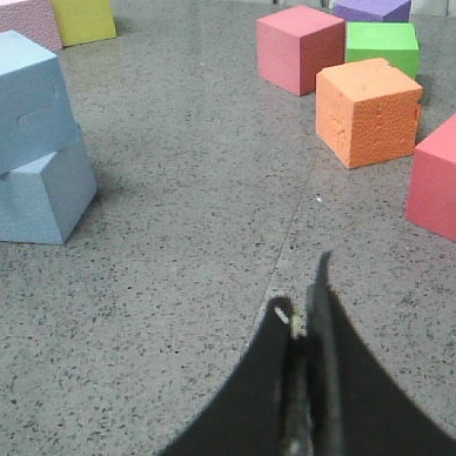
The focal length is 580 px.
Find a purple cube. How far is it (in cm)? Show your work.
Position in the image: (371, 6)
Edge pixels: (335, 2), (409, 7)
Apparent span = sqrt((409 - 335)^2 + (7 - 2)^2) = 74 px
Actual span: about 7.5 cm
Depth = focal length * actual span / apparent span = 580 * 7.5 / 74 = 58.8 cm
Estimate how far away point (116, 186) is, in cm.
43.8
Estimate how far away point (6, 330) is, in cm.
32.8
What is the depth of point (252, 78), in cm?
58.5
